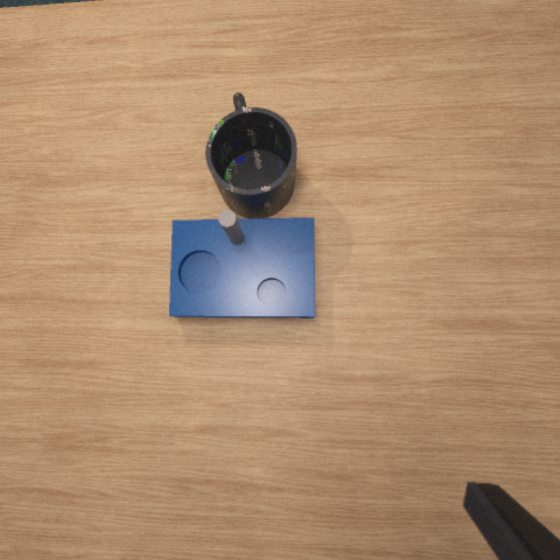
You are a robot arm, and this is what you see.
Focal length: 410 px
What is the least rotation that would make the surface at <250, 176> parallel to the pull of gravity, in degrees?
90°
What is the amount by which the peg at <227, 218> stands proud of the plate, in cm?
6 centimetres
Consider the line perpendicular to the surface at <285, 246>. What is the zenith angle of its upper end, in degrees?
0°
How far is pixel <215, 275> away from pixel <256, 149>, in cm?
13 centimetres
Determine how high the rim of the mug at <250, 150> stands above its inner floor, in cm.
7 centimetres
